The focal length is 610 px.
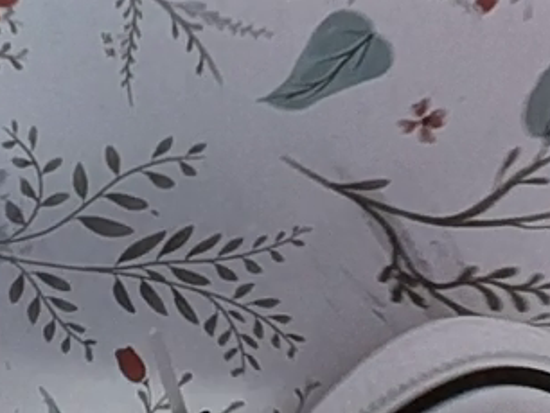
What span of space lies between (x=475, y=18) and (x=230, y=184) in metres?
0.076

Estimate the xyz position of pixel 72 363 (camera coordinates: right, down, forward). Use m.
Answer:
(-0.049, 0.040, 0.144)

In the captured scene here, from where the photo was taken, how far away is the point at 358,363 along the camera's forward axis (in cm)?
14.6

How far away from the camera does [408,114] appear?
14.7 centimetres

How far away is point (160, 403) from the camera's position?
14.5cm

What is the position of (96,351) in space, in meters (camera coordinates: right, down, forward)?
(-0.043, 0.036, 0.144)

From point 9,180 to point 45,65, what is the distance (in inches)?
1.21

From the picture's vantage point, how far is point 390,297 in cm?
14.7

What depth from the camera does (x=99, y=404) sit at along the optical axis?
14.4 centimetres

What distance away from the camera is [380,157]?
0.147m

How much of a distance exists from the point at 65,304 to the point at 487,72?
0.396 feet

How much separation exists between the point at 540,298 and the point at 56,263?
0.401 feet

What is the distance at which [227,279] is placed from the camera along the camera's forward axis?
0.146 meters

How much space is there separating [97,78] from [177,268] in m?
0.051

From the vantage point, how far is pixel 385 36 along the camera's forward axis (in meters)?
0.147

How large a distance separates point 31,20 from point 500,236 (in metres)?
0.132

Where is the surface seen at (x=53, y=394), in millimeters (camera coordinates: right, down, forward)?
(-55, 49, 144)

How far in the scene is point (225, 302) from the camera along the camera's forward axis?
14.5 cm
